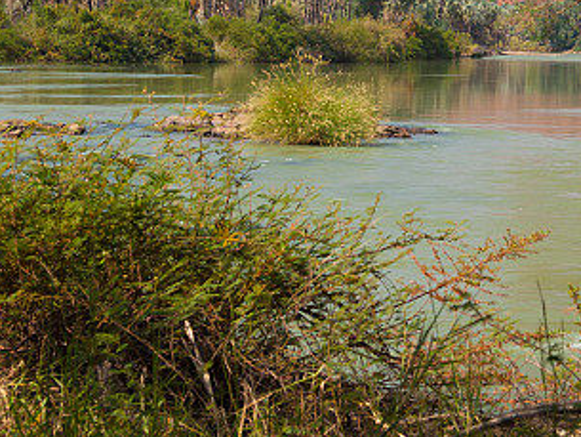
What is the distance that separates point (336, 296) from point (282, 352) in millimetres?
459

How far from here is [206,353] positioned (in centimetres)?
440

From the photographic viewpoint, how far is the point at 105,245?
451cm

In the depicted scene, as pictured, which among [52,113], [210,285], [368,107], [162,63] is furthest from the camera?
[162,63]

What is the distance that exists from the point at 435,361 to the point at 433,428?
71 centimetres

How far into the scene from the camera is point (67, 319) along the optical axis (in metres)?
4.39

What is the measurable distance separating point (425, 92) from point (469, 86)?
5242 millimetres

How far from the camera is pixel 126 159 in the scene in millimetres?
4834

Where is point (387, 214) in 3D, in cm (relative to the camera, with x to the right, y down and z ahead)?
(118, -5, 1358)

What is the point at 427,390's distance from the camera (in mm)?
4245

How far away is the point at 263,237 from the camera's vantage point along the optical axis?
4.73m

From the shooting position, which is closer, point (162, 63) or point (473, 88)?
point (473, 88)

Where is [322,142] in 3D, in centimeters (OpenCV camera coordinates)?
(62, -144, 2121)

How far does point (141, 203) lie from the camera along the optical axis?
14.9 ft

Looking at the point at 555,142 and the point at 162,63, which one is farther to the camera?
the point at 162,63

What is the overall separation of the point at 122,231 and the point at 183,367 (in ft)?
1.95

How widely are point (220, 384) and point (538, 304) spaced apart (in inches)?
208

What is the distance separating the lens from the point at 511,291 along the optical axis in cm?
977

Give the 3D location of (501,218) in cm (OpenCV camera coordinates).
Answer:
(269, 0, 1416)

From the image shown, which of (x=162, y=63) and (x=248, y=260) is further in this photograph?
(x=162, y=63)

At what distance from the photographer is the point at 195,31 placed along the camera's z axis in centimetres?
7190

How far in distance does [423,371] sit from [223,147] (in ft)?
7.54

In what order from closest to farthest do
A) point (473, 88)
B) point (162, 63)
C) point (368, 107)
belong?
point (368, 107) → point (473, 88) → point (162, 63)
